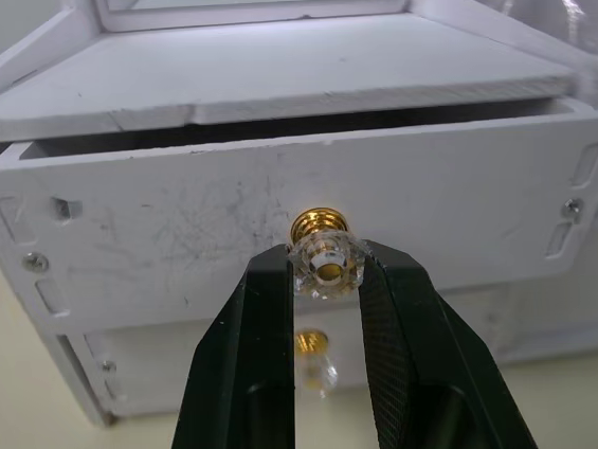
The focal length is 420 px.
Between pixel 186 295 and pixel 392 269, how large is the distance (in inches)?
2.18

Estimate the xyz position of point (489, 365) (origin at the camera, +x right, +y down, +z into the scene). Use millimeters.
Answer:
(28, 21, 62)

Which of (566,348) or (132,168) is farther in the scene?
(566,348)

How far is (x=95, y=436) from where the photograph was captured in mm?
159

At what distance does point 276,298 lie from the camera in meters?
0.071

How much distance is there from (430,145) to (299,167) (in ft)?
0.096

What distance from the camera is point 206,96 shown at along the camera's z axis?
0.318 feet

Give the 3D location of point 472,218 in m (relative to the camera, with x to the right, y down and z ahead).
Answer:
(0.043, -0.002, 0.104)

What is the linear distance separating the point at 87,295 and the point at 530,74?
127 mm

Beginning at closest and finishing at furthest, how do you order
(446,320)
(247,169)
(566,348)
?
(446,320), (247,169), (566,348)

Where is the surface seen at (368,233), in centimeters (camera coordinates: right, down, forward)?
(1.7, 0.2, 10.1)

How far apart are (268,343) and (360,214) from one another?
1.73 inches

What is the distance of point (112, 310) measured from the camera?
10.7 cm

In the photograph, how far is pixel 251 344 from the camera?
6.3cm

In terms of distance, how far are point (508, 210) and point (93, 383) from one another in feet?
0.467

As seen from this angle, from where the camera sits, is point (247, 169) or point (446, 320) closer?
point (446, 320)

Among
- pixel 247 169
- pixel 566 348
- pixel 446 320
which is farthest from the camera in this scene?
pixel 566 348

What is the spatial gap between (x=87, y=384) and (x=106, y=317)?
0.182 feet

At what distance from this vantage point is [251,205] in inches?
3.67

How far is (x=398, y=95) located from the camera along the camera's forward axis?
0.324ft

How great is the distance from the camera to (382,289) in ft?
0.247

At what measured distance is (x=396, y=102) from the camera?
0.325 ft
